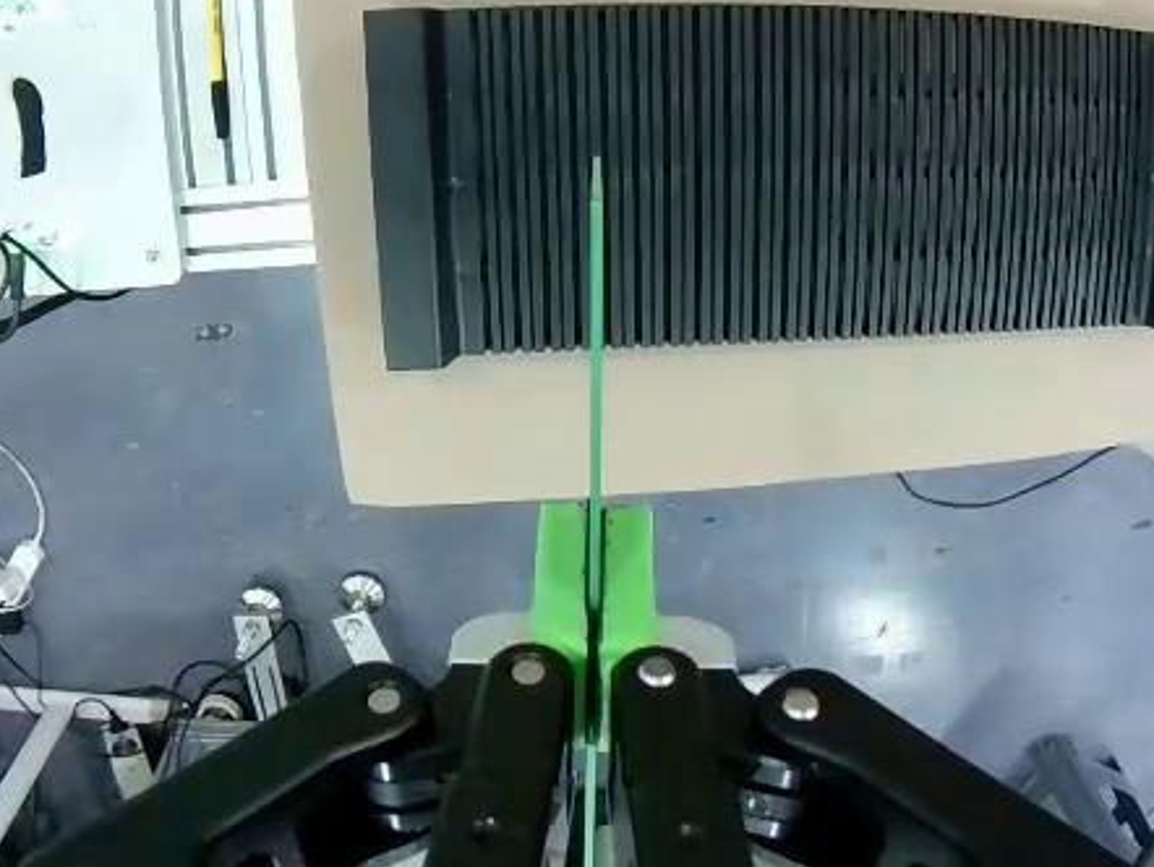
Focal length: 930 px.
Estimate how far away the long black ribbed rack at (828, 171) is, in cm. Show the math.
True size ≈ 17.6 cm
Opposite edges: (793, 5), (804, 337)
Apparent size = √((804 - 793)² + (337 - 5)²) = 332 px
Depth = focal length × true size / apparent size = 930 × 17.6 / 332 = 49.3 cm
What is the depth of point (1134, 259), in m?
0.49
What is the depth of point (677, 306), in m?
0.49
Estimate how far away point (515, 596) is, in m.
1.55
